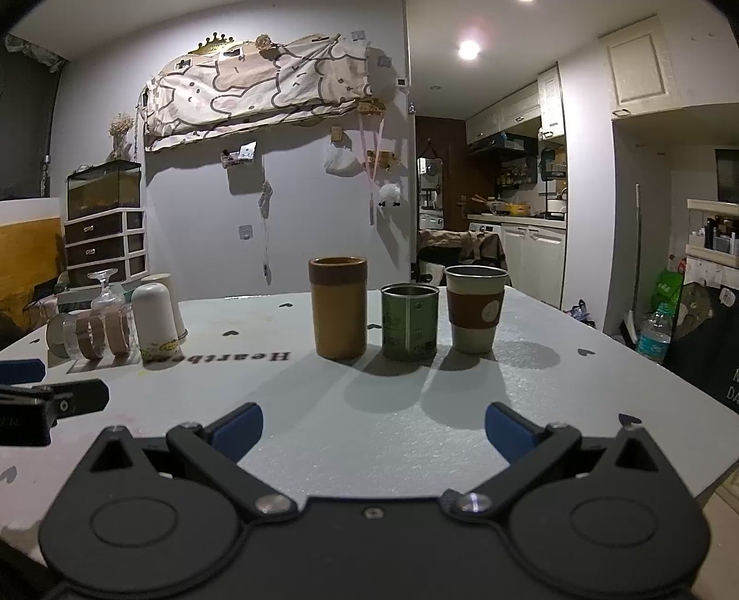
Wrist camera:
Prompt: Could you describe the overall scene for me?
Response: A dark gripper reaches over a white table in a home, with a few cups and containers standing on it. Behind the table is a pale wall with a patterned cloth hung high up, and to the right a kitchen area with light cabinets is visible.

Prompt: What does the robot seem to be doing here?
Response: It seems to be getting ready to pick up or move one of the cups on the table.

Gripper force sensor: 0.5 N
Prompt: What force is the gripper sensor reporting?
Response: The gripper force sensor reports 0.5 N.

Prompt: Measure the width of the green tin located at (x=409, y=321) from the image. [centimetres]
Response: 6.9cm

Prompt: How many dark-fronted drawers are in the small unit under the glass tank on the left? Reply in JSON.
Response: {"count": 3}

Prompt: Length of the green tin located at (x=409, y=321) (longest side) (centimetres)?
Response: 10.6cm

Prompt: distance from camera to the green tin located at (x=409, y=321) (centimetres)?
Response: 40.2cm

